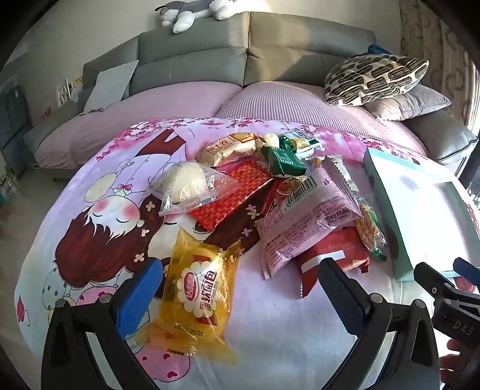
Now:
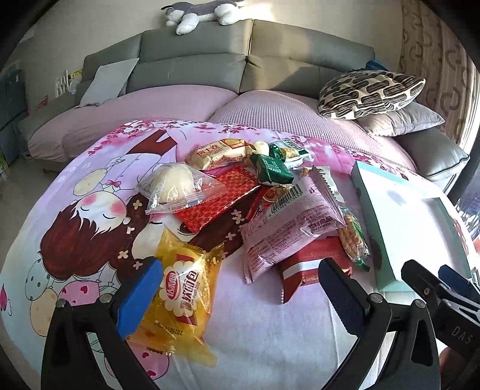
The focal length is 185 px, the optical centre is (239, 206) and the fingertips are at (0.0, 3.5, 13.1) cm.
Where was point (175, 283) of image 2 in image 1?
[193, 284]
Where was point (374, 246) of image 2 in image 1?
[390, 235]
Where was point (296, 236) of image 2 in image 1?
[313, 230]
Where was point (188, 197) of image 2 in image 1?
[201, 195]
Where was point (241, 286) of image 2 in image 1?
[260, 282]
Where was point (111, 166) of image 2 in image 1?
[121, 169]
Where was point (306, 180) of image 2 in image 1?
[320, 171]
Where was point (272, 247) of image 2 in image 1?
[289, 241]
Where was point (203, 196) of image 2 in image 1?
[217, 193]
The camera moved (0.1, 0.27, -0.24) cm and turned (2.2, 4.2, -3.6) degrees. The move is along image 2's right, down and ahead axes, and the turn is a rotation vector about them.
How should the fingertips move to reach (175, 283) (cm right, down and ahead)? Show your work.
Same point in image 1: (193, 284)
Lens distortion: too large to triangulate
Estimated depth ≈ 11.3 cm
Right of the camera ≈ -4.3 cm
Down from the camera ≈ 5.2 cm
Offset = (right, down, depth) - fingertips = (-4.3, 5.2, 11.3) - (0.0, 3.5, 13.1) = (-4.3, 1.7, -1.8) cm
Between the fingers? maybe
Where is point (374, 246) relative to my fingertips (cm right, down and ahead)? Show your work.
Same point in image 1: (390, 235)
Lens distortion: too large to triangulate
Estimated depth ≈ 18.0 cm
Right of the camera ≈ 16.8 cm
Down from the camera ≈ 5.0 cm
Offset = (right, down, depth) - fingertips = (16.8, 5.0, 18.0) - (0.0, 3.5, 13.1) = (16.8, 1.5, 4.9) cm
Between the fingers? no
